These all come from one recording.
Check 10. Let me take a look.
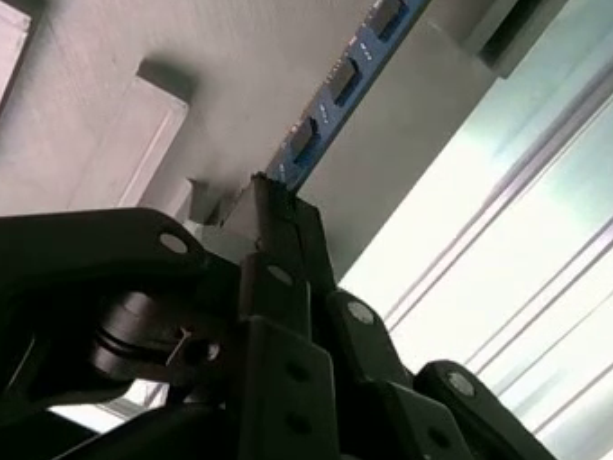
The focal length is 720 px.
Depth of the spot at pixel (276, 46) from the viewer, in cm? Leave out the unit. 20.3
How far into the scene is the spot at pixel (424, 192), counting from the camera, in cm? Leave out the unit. 23.3
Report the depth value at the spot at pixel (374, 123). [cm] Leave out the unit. 21.6
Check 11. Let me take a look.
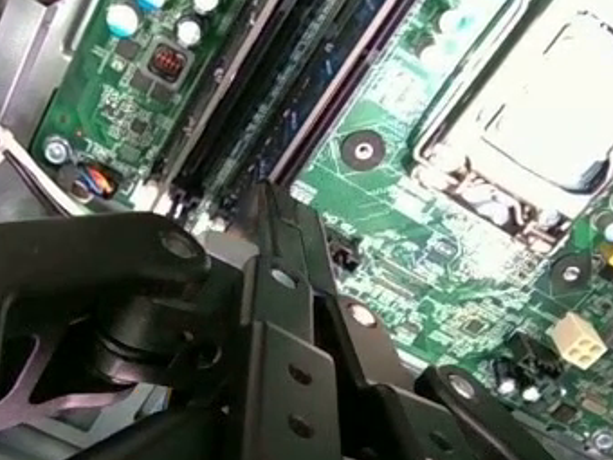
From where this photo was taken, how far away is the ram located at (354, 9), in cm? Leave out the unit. 17.8
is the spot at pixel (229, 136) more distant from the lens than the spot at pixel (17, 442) no
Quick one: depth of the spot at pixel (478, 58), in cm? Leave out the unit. 19.1
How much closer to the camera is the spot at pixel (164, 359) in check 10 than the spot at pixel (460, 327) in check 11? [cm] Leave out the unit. 12.5
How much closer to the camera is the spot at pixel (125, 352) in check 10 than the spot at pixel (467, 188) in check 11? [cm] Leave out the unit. 10.2
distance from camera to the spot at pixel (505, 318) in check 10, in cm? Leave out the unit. 25.9
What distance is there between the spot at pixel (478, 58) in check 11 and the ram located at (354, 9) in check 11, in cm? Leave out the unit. 3.6
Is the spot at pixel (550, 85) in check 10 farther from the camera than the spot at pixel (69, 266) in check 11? yes
